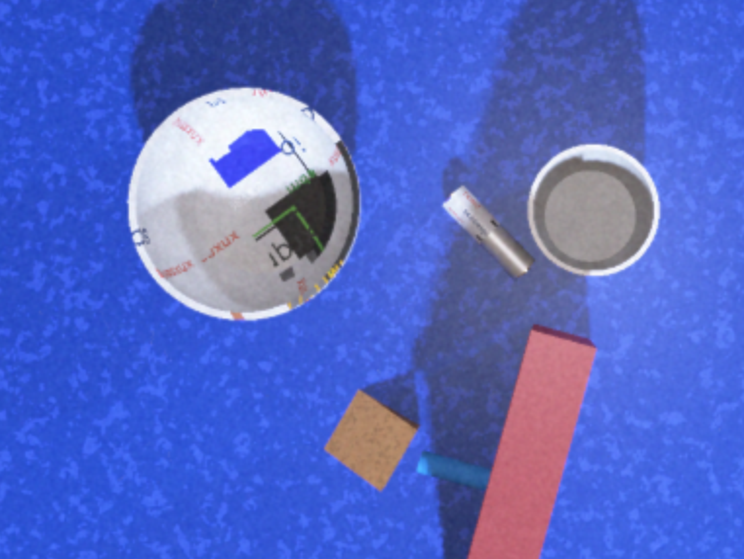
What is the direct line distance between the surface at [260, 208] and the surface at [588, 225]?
8.0 inches
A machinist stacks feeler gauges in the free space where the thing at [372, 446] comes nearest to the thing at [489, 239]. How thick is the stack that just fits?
4.2 inches
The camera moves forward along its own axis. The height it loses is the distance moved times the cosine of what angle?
6°
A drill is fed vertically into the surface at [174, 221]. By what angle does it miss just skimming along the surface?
36°
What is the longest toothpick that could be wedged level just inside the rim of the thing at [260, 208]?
5.0 inches
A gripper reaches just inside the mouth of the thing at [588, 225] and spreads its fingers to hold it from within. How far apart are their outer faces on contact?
2.7 inches
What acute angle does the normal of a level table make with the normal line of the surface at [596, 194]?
0°
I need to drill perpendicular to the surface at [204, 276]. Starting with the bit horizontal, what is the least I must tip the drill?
33°
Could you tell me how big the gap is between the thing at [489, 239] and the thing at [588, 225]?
0.4 inches
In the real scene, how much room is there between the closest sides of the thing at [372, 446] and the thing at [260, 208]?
2.9 inches
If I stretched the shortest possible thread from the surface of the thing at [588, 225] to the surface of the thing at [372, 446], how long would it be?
5.2 inches
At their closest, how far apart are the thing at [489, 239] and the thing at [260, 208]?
2.1 inches
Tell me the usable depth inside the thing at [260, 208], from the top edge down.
2.2 inches
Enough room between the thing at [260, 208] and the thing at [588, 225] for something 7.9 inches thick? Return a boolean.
false
